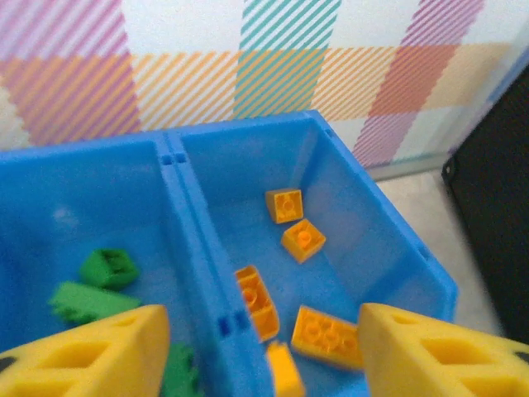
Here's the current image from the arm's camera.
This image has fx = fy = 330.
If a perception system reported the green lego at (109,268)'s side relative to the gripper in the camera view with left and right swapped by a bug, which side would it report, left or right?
right
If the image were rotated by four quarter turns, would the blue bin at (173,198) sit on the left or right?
left
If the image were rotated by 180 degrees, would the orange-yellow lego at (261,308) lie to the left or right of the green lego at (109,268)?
left
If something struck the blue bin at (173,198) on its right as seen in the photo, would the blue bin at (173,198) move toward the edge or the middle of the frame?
the edge
